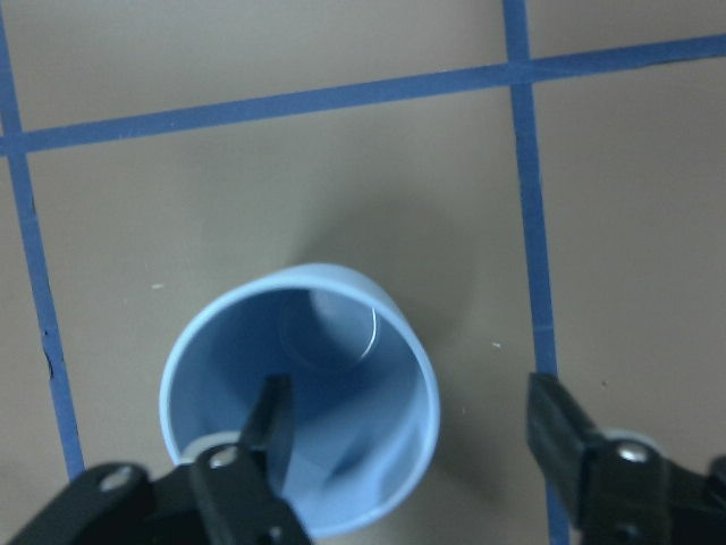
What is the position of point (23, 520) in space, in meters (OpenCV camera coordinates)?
(-0.182, 0.131, 0.275)

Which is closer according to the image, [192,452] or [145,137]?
[192,452]

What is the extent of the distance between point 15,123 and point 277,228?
5.29 inches

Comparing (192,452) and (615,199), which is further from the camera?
(615,199)

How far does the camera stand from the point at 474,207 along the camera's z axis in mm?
241

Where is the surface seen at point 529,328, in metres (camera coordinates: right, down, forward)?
(0.073, 0.027, 0.246)

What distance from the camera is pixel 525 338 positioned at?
0.809ft

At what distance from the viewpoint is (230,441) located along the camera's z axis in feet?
0.390

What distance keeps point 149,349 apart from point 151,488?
0.554ft

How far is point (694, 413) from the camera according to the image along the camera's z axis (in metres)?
0.246

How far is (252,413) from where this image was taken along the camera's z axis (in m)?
0.129

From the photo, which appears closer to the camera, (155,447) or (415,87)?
(415,87)

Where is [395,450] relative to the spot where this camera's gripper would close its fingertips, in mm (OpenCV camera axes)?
(-4, 20, 15)

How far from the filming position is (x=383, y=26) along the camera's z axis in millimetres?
234

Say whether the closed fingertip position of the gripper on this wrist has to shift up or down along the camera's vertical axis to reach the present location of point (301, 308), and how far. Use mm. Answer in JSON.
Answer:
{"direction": "up", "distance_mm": 21}

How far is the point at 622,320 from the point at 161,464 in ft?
0.766

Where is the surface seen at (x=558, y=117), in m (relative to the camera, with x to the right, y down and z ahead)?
(0.082, -0.068, 0.234)

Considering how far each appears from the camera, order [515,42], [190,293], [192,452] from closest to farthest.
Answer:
[192,452] < [515,42] < [190,293]

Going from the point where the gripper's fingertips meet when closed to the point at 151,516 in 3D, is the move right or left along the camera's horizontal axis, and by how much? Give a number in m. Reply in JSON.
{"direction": "left", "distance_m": 0.052}

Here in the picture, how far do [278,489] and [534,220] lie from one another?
167 mm

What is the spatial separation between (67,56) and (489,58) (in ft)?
0.633

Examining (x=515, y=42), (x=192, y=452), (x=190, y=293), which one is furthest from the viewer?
(x=190, y=293)

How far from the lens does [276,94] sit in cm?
24.0

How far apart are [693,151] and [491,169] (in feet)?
0.288

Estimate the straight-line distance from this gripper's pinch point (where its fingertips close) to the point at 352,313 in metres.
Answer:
0.094

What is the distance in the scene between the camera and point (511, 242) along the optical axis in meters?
0.242

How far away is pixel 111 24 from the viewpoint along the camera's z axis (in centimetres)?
24.1
